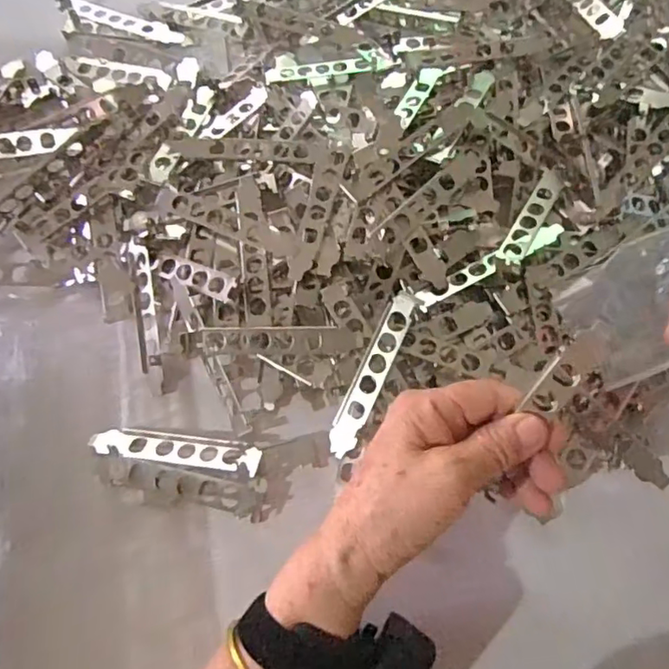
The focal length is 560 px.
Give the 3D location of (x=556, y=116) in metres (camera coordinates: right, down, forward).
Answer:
(0.182, -0.178, 0.436)

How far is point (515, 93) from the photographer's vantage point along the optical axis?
0.45 m

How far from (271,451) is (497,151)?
0.28 meters

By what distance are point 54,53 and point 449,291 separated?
16.90 inches

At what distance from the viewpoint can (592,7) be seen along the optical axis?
1.549ft

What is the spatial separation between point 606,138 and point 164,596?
467 mm

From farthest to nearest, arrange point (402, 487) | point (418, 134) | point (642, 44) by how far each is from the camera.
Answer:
1. point (642, 44)
2. point (418, 134)
3. point (402, 487)

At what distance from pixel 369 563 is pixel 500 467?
0.08 metres

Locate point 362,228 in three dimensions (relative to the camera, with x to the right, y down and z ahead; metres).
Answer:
(0.021, -0.076, 0.399)

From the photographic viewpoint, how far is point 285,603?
0.959ft

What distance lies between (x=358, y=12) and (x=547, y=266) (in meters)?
0.30

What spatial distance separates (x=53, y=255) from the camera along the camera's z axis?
445 mm

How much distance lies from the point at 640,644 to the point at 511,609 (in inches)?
3.38

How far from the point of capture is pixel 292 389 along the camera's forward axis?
15.81 inches

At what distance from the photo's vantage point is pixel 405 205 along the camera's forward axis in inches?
15.60

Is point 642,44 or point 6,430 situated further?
point 642,44

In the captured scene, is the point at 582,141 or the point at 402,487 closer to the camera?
the point at 402,487

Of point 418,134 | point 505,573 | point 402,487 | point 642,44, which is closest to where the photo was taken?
point 402,487

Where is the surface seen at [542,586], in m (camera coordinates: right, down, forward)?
(0.133, 0.160, 0.361)

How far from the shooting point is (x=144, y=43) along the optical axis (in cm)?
52.1

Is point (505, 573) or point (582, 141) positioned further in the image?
point (582, 141)

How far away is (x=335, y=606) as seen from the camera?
285 millimetres

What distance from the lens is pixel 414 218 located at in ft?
1.30
